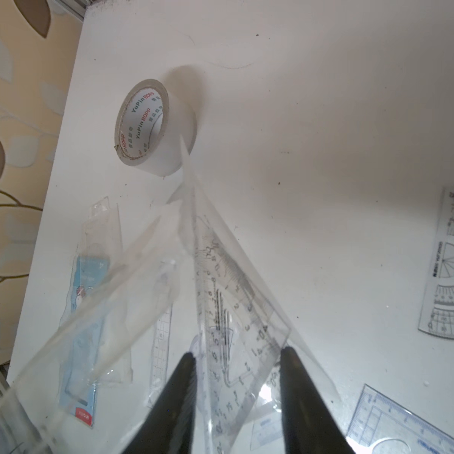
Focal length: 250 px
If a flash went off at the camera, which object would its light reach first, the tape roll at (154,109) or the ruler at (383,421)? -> the ruler
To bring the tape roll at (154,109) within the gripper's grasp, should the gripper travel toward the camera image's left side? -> yes
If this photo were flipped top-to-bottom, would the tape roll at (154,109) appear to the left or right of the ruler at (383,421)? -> left
